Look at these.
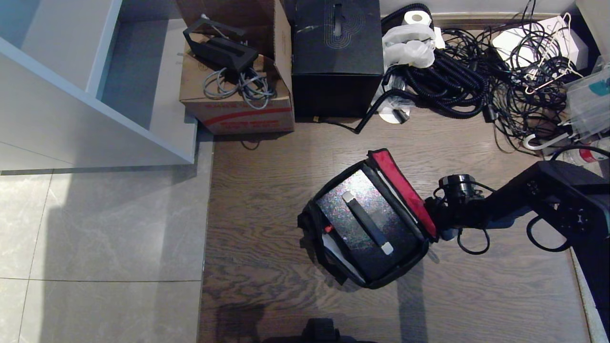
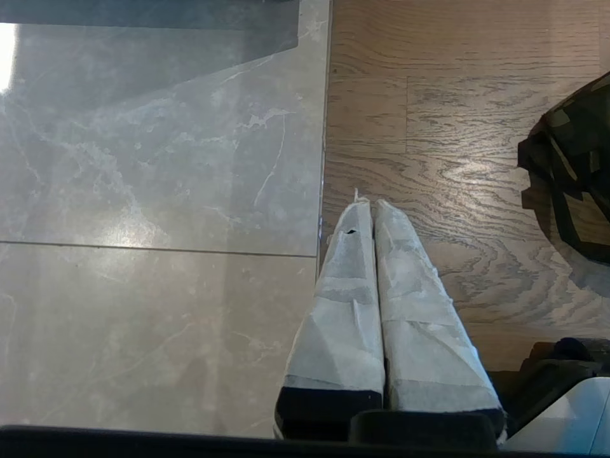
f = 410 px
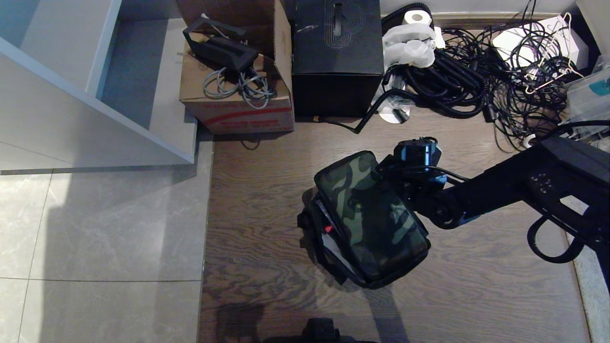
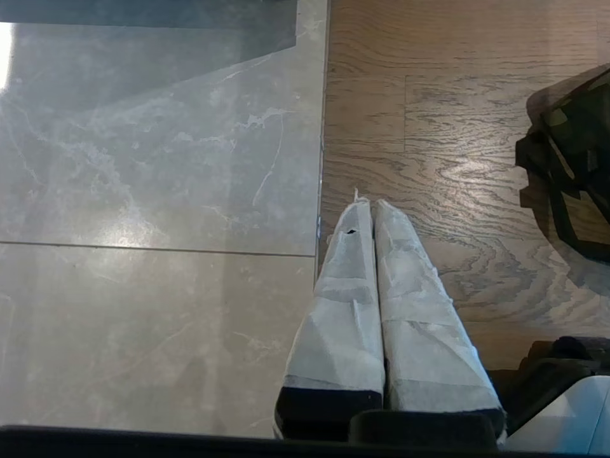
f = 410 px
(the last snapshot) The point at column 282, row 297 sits 621 mm from the camera.
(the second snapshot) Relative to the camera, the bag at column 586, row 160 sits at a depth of 518 mm.
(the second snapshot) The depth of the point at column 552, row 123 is 582 mm.
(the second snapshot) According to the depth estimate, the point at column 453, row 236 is 611 mm from the camera.
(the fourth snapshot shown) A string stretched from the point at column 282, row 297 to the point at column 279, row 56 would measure 384 mm.
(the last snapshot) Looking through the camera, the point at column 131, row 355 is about 631 mm away.
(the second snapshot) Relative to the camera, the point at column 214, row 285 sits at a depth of 632 mm.
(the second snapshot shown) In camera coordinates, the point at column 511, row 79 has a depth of 630 mm.
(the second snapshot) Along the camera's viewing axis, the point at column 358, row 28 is 663 mm out.
